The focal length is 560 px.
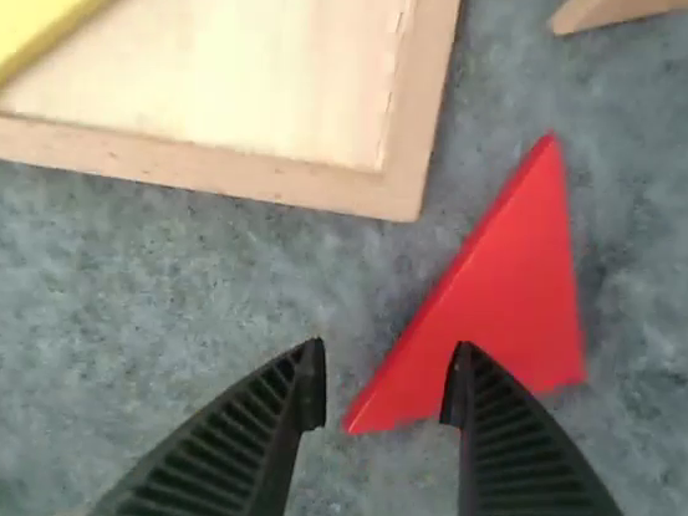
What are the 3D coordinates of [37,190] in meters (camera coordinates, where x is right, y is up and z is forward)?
(-0.080, 0.017, 0.149)

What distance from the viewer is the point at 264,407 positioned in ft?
0.342

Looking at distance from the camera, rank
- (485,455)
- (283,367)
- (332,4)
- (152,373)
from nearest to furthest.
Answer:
(485,455) < (283,367) < (332,4) < (152,373)

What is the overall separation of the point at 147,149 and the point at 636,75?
13.2cm

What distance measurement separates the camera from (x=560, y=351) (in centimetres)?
16.8

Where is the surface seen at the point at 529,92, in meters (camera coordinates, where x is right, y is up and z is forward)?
(0.051, 0.045, 0.155)

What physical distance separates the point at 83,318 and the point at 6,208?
0.035 metres

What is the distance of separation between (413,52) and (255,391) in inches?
3.53

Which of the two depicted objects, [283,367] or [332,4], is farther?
[332,4]

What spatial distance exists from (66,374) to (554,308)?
14.1cm

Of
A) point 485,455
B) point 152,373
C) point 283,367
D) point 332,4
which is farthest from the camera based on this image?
point 152,373

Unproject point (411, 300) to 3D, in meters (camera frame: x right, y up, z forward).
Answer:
(0.020, -0.012, 0.166)

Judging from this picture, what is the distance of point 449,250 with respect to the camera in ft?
0.536

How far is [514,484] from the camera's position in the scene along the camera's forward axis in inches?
3.42

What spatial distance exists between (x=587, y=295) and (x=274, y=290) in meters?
0.094

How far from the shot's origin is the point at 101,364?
0.530 feet

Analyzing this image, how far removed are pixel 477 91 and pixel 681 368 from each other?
0.110 metres

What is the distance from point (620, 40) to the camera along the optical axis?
15.4cm

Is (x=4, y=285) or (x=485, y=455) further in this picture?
(x=4, y=285)

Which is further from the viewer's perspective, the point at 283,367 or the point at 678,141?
the point at 678,141

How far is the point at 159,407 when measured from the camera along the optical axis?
16.6cm

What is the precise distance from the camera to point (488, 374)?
0.116m

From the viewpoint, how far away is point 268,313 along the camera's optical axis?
0.534 feet
